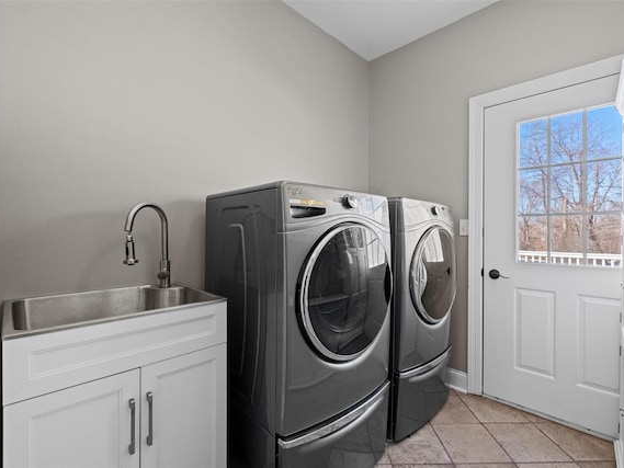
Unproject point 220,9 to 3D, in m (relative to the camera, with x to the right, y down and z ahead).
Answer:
(-0.54, -1.33, 2.03)

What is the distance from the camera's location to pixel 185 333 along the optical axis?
1287 mm

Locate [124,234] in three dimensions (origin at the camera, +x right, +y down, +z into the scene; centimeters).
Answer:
(-90, 0, 167)

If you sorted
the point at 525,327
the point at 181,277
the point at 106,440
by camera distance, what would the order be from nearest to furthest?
the point at 106,440
the point at 181,277
the point at 525,327

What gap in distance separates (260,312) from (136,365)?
47 centimetres

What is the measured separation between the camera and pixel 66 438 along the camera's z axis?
1.03 meters

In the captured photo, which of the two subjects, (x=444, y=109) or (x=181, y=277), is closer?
(x=181, y=277)

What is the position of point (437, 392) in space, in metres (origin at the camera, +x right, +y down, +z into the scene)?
(0.79, 1.01, 2.14)

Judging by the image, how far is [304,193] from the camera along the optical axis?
1376 mm

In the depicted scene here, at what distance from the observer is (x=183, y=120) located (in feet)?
6.17

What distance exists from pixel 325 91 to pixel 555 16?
1555 millimetres

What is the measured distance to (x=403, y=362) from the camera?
6.09 ft

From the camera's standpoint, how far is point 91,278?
1.57 metres

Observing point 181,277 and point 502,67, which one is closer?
point 181,277

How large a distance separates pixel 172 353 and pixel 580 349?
88.8 inches

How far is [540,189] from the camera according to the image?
85.1 inches

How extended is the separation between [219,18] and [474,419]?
2.88 metres

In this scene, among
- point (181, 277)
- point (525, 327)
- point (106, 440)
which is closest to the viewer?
point (106, 440)

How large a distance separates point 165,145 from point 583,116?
7.97ft

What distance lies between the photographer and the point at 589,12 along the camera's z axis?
195 centimetres

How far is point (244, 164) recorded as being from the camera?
7.08ft

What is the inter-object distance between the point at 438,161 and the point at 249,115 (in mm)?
1452

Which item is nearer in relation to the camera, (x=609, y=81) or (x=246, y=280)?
(x=246, y=280)
